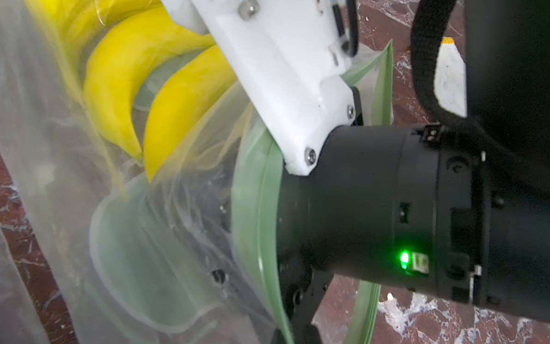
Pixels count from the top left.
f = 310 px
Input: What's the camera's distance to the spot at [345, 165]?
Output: Around 0.099 m.
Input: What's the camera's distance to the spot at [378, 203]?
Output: Around 0.091 m.
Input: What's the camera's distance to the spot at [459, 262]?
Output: Around 0.083 m.
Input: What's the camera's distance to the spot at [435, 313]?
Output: Around 0.219 m.
